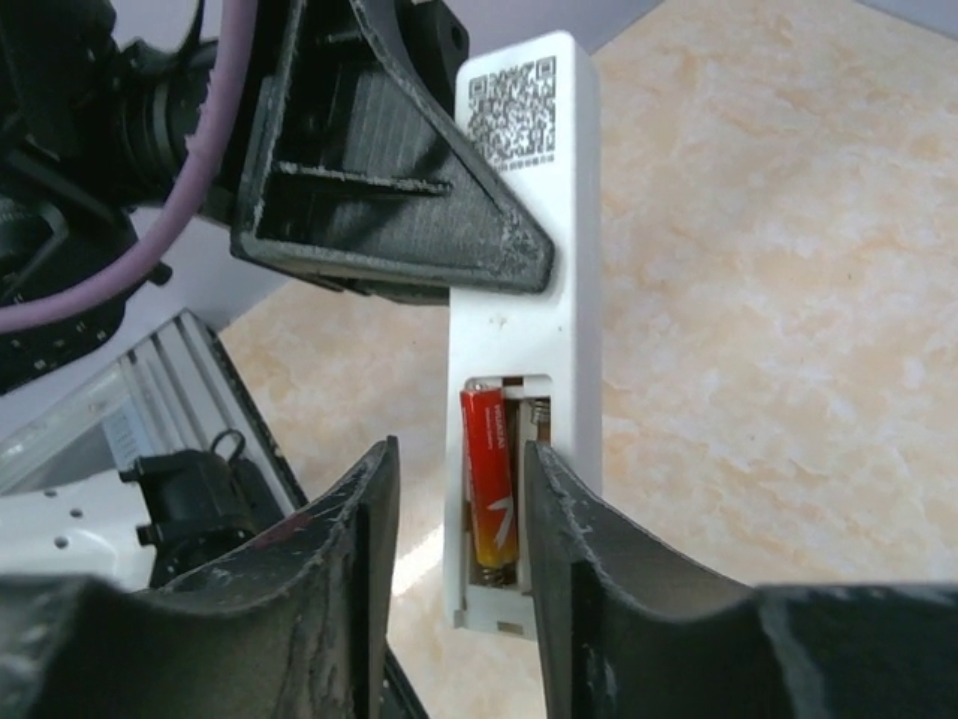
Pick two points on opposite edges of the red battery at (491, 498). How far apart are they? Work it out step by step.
Actual size: about 4.7 cm
Endpoints: (481, 385), (499, 582)
Apparent size = sqrt((499 - 481)^2 + (582 - 385)^2) = 198 px
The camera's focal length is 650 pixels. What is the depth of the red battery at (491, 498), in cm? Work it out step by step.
Distance = focal length * actual size / apparent size = 650 * 4.7 / 198 = 15.4 cm
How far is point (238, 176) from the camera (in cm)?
17.9
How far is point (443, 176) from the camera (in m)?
0.161
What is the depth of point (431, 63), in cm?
20.9
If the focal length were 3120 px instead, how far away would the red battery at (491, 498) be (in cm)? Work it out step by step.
Distance = focal length * actual size / apparent size = 3120 * 4.7 / 198 = 74.1 cm
